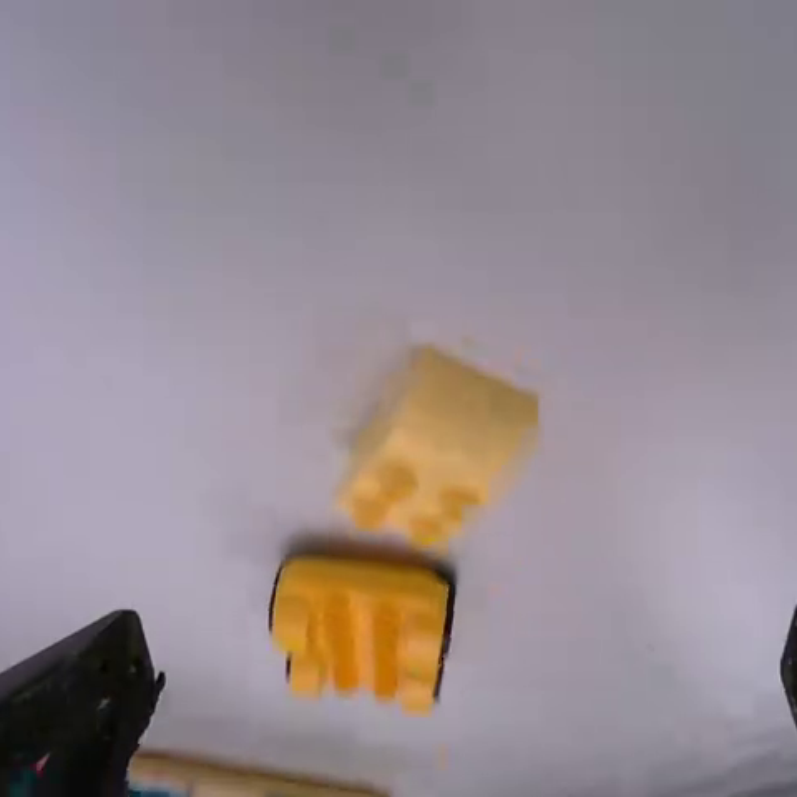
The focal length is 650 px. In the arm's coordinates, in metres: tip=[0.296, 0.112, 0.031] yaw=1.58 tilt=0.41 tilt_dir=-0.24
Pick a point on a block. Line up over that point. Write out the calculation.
Block: pixel (445, 440)
Going straight down, the gripper lands at: (499, 334)
Error right in the image ≈ -0.010 m
Error up in the image ≈ -0.017 m
Image right, in the arm's axes = (cos(yaw), sin(yaw)) = (cos(1.58), sin(1.58)) = (-0.009, 1.000)
Image up, in the arm's axes = (-sin(yaw), cos(yaw)) = (-1.000, -0.009)
Move = error right * image right + error up * image up = -0.010 * (-0.009, 1.000) + (-0.017) * (-1.000, -0.009) = (0.017, -0.010) m
Goal = tip + move = (0.296, 0.112) + (0.017, -0.010) = (0.313, 0.102) m
Length of the move = sqrt(0.017^2 + (-0.010)^2) = 0.01972 m
Lined up already (within 0.02 m)? 0.01972 < 0.02, so yes
